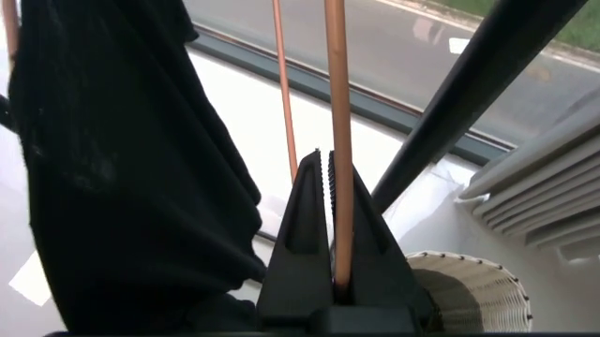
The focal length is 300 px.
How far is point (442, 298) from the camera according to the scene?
838mm
